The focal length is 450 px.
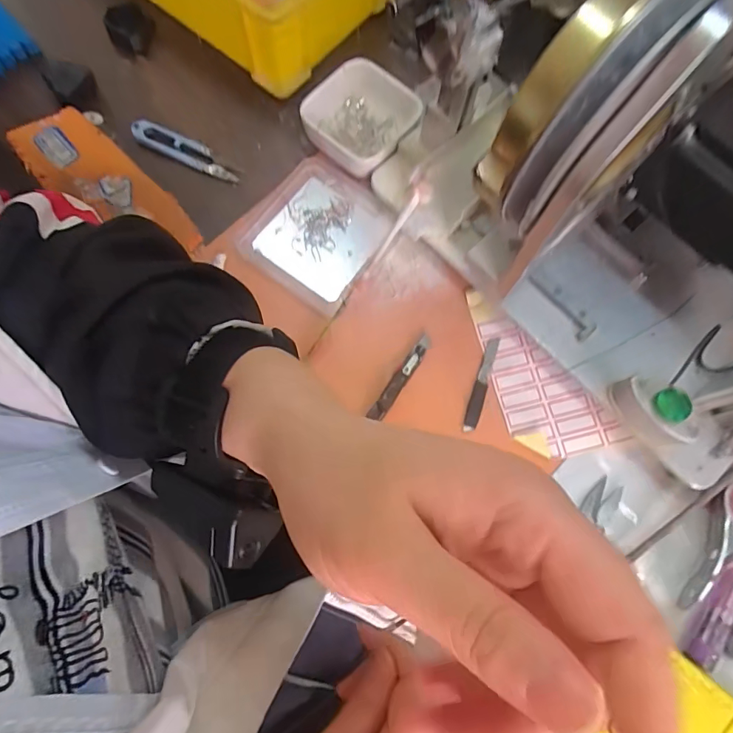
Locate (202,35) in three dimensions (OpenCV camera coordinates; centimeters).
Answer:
(-15.8, -31.1, 45.7)

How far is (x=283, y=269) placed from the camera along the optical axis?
383 millimetres

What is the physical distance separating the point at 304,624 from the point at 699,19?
0.371m

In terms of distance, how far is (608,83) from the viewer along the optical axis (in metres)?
0.194

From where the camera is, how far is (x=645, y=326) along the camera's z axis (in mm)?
353

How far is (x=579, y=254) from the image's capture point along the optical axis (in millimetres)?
366

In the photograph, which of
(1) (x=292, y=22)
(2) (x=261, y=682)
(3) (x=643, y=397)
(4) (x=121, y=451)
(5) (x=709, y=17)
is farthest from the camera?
(1) (x=292, y=22)

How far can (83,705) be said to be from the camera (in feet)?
0.511

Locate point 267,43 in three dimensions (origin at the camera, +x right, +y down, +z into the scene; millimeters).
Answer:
(-84, -267, 404)

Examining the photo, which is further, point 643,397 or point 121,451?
point 643,397

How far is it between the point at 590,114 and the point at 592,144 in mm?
17

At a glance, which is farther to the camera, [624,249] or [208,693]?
[624,249]

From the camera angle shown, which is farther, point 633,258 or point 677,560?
point 633,258

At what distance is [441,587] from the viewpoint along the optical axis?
0.108 m

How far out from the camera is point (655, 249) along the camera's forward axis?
37.3 cm

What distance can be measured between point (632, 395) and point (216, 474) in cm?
27.9

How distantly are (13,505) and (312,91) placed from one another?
0.375 metres

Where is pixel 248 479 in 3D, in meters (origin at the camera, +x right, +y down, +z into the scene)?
(-0.057, 0.056, 0.209)

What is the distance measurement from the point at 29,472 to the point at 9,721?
103 millimetres

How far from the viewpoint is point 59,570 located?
0.638 ft

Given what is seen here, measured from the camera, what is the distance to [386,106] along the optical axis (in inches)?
17.02

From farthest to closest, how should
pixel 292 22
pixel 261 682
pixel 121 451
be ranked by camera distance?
pixel 292 22
pixel 261 682
pixel 121 451

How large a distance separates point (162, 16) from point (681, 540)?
65.4 centimetres
